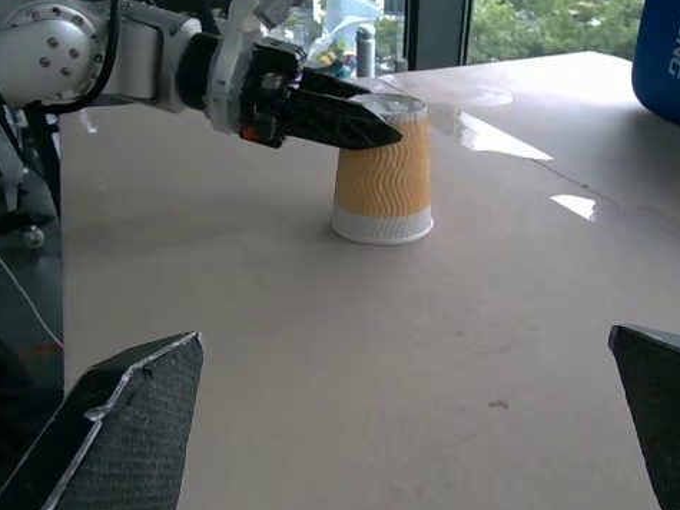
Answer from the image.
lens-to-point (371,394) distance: 262 millimeters
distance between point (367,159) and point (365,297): 92 millimeters
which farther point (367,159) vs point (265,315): point (367,159)
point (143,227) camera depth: 408 millimeters
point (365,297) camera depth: 328 millimeters
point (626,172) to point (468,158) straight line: 131 millimeters
